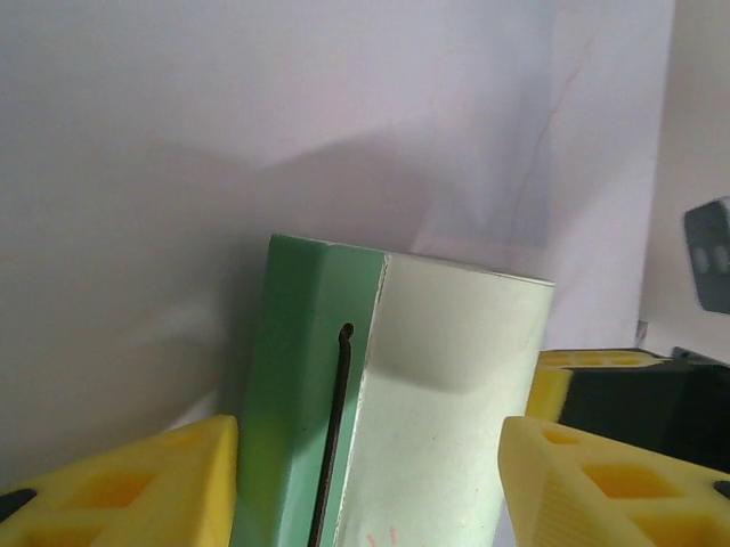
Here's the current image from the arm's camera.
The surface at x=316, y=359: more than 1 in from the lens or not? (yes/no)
Yes.

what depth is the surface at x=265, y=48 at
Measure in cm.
9.8

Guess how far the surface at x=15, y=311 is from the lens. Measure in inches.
2.9

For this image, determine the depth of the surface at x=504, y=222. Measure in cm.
20.2

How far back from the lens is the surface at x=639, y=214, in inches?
15.9

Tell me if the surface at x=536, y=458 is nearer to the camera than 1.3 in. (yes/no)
No.

